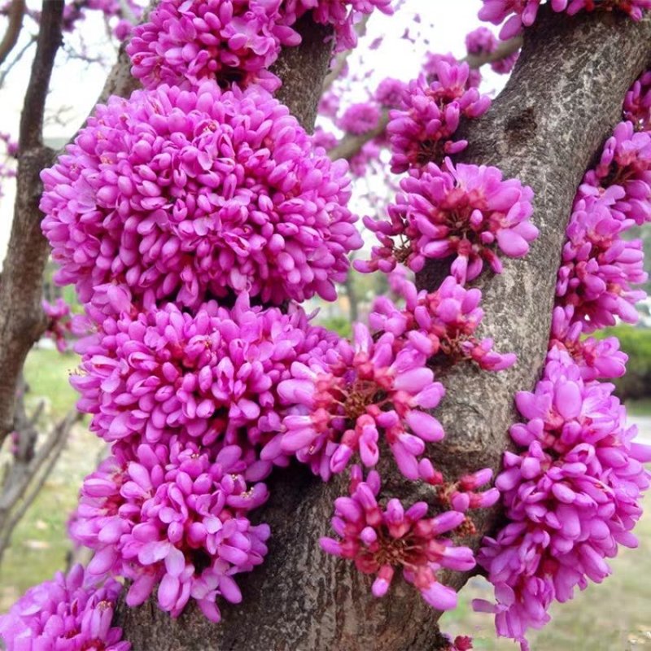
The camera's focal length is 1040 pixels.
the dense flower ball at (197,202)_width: 10.0 cm
